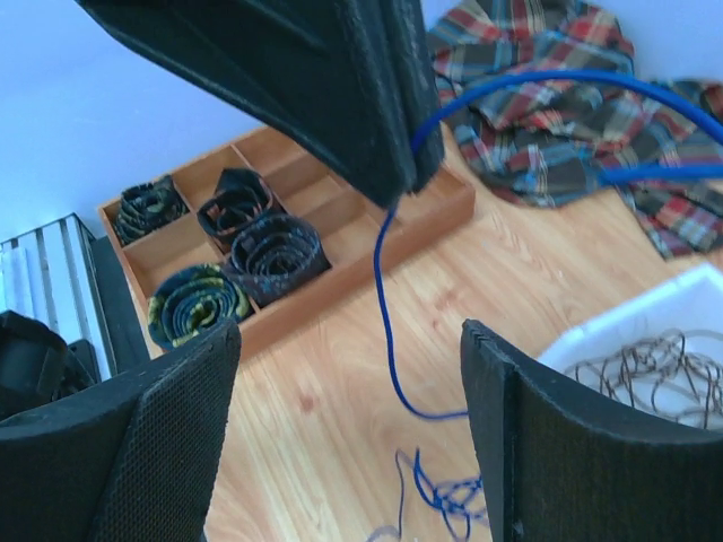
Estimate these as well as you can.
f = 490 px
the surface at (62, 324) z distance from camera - 522 millimetres
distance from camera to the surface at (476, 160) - 572 millimetres
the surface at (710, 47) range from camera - 552 millimetres
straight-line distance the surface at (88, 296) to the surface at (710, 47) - 768 millimetres
